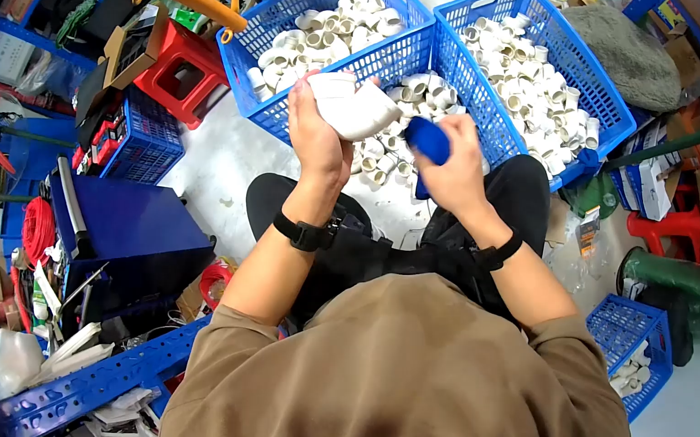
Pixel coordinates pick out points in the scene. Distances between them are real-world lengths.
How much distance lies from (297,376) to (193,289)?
1.149 m

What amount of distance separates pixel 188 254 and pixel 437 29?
1457 millimetres

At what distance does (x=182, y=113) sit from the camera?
3.792 ft

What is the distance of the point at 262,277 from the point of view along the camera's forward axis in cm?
32.7

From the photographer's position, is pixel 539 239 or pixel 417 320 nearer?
pixel 417 320

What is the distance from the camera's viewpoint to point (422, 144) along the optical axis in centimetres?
33.5

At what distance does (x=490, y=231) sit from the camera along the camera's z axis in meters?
0.337

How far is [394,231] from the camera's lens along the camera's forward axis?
3.654 ft

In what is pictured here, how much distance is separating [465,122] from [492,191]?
0.281 meters

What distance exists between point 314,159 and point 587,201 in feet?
4.315

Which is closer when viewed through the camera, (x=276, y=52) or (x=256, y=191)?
(x=256, y=191)

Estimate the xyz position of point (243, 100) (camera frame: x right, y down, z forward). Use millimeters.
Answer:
(-361, -392, 830)

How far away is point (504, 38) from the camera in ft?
2.622

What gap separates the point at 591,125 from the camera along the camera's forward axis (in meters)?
0.725

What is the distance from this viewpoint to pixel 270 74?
993 mm

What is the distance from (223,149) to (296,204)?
1.172 metres

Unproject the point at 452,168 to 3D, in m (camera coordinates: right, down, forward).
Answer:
(0.126, -0.063, 0.326)

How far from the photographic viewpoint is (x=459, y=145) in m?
0.325

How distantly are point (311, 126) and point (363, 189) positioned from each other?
2.818 feet

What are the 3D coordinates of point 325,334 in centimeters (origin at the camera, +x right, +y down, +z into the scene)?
(-3.1, 13.8, 31.6)

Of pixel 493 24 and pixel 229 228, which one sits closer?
pixel 493 24

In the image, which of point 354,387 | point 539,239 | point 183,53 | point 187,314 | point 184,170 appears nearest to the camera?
point 354,387

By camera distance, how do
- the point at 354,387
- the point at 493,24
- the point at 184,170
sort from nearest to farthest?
the point at 354,387
the point at 493,24
the point at 184,170
